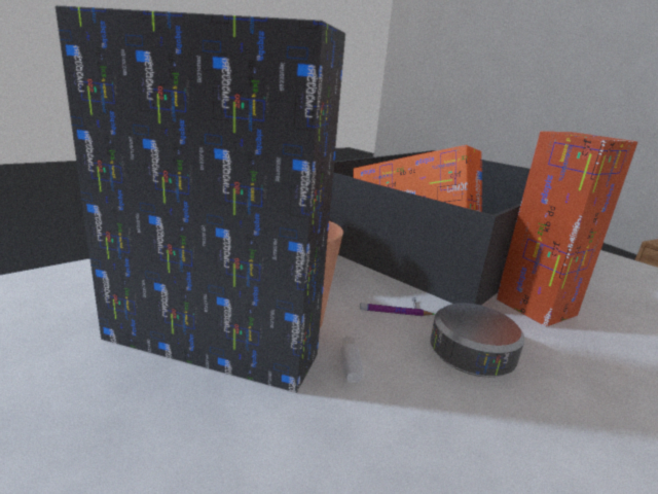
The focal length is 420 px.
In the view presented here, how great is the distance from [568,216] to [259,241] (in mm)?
336

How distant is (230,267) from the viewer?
323mm

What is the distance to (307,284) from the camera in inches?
12.55

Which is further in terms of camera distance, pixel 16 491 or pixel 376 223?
pixel 376 223

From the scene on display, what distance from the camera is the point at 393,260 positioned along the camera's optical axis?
22.20 inches

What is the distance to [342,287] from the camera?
1.748ft

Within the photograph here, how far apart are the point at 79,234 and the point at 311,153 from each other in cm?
267.5

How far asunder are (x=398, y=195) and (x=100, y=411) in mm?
391

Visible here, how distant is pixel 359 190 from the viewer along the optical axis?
0.58m

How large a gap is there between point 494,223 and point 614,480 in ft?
0.83

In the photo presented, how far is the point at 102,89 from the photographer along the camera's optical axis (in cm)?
30.2

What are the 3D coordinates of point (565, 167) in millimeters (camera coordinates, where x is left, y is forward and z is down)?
(-249, 440, -84)

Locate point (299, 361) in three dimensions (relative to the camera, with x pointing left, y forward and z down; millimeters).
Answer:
(24, 336, 92)

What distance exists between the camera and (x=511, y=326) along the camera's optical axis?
0.41 metres

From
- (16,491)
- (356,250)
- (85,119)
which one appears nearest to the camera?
(16,491)

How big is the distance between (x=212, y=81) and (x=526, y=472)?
0.34 metres

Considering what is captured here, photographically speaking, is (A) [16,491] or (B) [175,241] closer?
(A) [16,491]

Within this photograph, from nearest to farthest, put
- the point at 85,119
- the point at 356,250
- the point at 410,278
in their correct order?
the point at 85,119 → the point at 410,278 → the point at 356,250

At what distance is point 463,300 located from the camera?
50.6 cm

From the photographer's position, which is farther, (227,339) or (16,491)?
(227,339)

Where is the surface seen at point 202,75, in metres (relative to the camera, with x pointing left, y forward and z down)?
(0.084, 0.278, -0.114)

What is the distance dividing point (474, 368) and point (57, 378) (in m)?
0.36

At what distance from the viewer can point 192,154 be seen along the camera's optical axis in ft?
0.98
